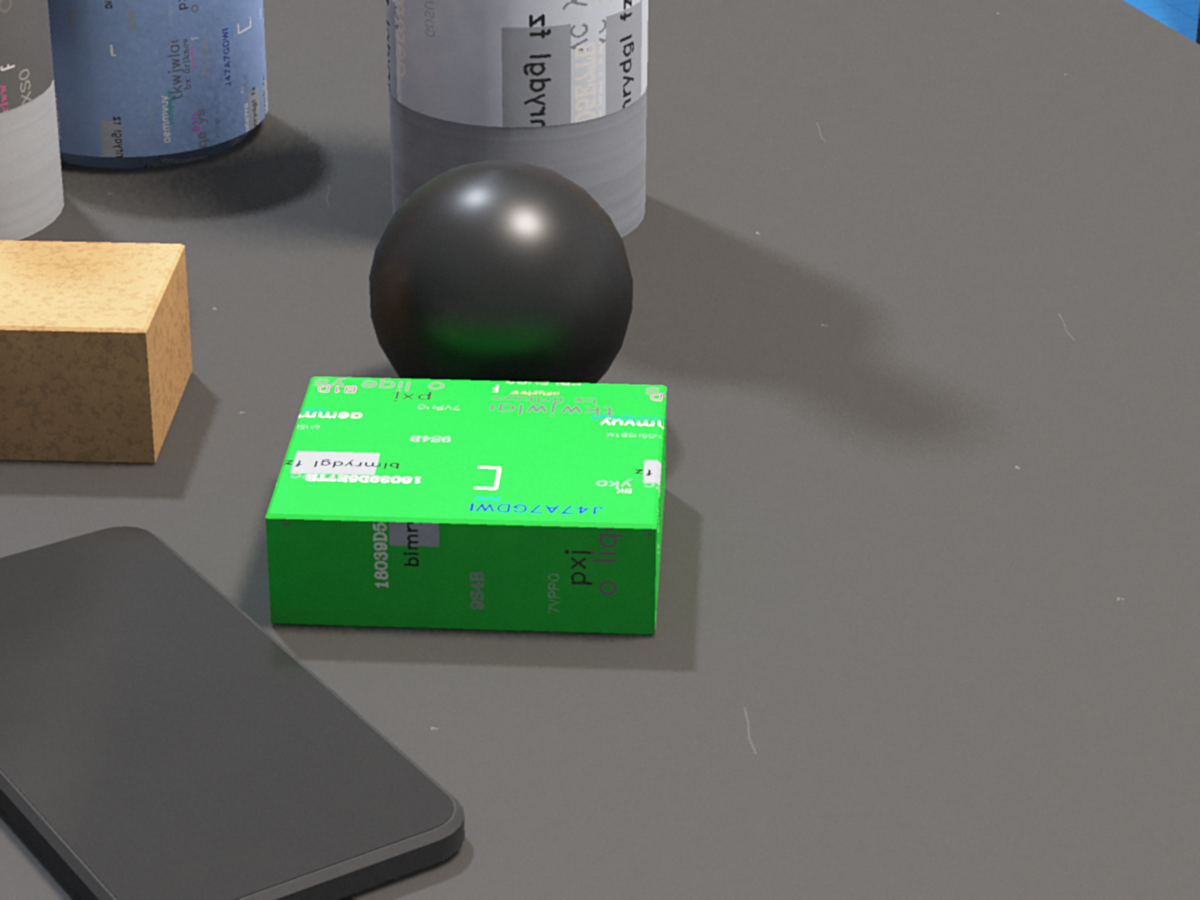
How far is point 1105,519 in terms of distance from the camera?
706mm

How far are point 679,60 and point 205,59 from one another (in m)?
0.183

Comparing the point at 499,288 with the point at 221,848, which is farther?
the point at 499,288

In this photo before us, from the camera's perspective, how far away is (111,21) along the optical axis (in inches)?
34.91

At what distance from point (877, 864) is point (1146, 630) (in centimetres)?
11.5

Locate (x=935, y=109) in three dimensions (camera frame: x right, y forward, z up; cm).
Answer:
(11.0, 96.6, 11.2)

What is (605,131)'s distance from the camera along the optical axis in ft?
2.770

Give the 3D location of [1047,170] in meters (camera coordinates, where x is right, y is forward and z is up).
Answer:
(0.139, 0.916, 0.087)

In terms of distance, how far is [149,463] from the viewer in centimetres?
73.0

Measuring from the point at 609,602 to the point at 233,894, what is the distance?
5.20 inches

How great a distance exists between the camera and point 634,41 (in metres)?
0.844

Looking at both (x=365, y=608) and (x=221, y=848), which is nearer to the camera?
(x=221, y=848)

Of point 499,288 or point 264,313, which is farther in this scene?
point 264,313

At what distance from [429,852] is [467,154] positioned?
31.4cm

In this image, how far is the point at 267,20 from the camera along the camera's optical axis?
41.20 inches

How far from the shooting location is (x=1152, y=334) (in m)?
0.804

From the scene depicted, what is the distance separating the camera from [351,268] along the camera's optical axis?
843mm
